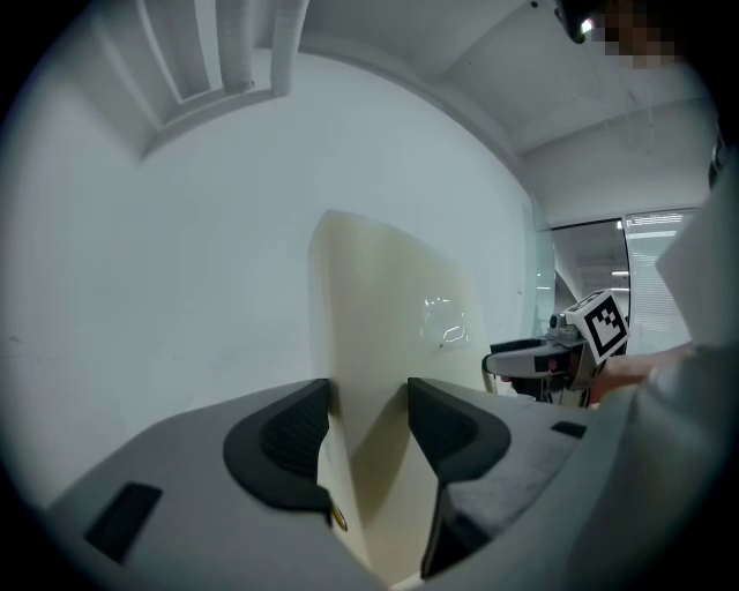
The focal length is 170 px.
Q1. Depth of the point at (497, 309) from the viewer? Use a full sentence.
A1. The z-distance from the camera to the point at (497, 309) is 100.1 cm.

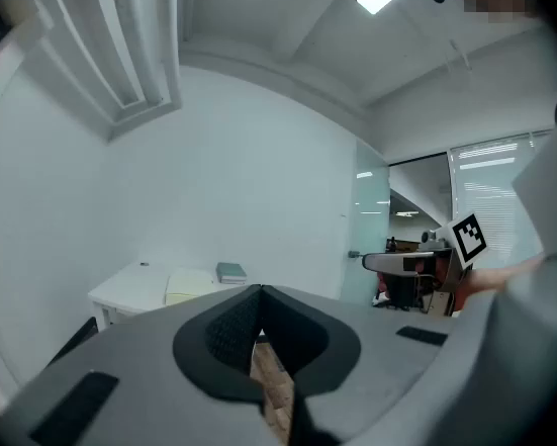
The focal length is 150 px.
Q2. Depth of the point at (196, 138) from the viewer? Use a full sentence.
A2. The z-distance from the camera to the point at (196, 138) is 100.0 cm.

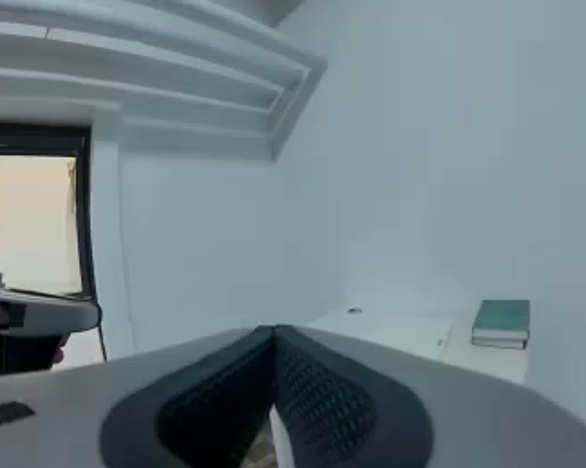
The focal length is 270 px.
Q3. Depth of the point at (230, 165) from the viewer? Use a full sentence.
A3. The z-distance from the camera to the point at (230, 165) is 146.2 cm.

